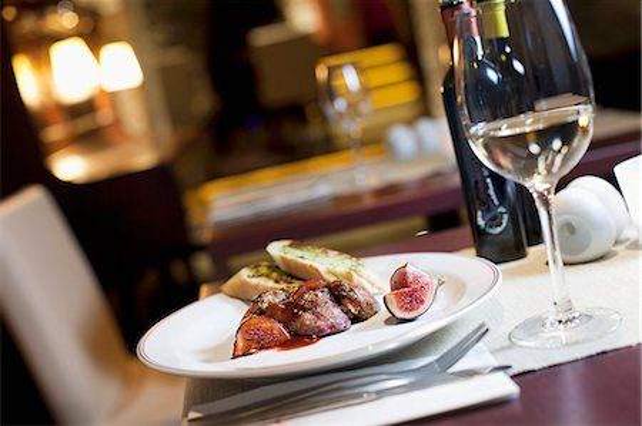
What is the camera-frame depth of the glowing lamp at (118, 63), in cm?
787.5
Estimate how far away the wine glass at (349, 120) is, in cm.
260.4
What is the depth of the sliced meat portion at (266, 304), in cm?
93.1
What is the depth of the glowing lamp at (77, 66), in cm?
668.0
